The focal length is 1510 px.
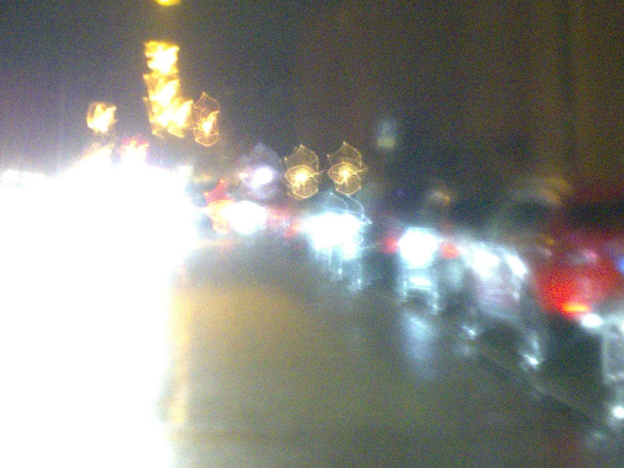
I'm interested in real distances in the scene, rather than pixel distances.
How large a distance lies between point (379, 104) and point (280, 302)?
60.9 feet

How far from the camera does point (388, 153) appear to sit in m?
38.9

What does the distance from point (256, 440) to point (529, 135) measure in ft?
147

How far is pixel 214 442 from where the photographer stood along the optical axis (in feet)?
31.1

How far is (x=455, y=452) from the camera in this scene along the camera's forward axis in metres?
9.06

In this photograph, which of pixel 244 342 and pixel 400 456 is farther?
pixel 244 342

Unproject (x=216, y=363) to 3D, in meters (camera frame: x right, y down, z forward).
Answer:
(-0.87, 1.17, 13.80)

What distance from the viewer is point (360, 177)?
38925mm

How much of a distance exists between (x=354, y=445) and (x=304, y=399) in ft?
6.04

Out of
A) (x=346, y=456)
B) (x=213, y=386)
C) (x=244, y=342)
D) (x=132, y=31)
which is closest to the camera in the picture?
(x=346, y=456)

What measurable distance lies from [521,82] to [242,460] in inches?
1905

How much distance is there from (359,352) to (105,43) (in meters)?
36.2

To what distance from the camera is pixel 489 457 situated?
8970 millimetres

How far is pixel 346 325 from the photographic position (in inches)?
675

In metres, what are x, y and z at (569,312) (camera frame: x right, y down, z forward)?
(2.12, 0.64, 12.51)

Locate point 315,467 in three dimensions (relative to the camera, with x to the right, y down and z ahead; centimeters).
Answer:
(2, 129, 844)

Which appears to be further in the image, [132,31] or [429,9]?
[429,9]

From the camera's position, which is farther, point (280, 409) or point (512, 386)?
point (512, 386)

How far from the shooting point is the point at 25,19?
157 ft

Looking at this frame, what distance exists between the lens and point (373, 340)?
16077mm

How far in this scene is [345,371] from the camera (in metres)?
13.0

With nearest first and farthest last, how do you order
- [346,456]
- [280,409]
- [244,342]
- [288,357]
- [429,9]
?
1. [346,456]
2. [280,409]
3. [288,357]
4. [244,342]
5. [429,9]

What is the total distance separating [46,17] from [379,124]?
14131 millimetres
